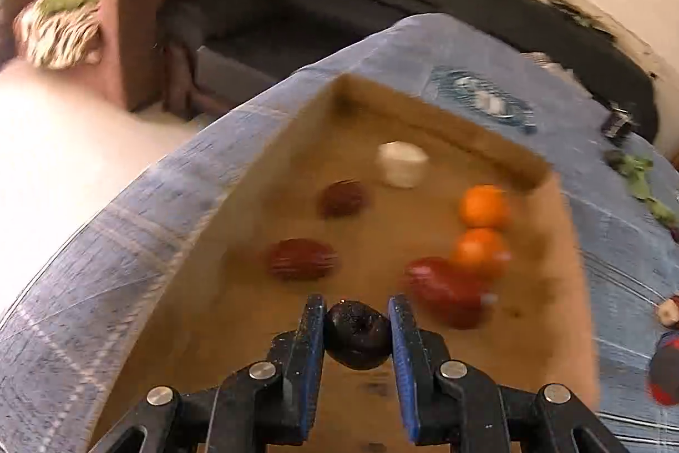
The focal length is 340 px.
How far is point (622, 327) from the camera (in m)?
0.219
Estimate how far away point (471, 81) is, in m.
0.427
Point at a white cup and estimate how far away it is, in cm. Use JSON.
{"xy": [402, 163], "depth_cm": 22.6}
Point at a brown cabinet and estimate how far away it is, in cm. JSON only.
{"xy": [135, 9], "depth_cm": 91.4}
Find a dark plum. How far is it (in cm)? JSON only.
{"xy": [358, 334], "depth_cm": 10.9}
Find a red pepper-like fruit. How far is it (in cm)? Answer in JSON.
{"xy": [444, 290], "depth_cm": 16.8}
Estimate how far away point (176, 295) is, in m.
0.122
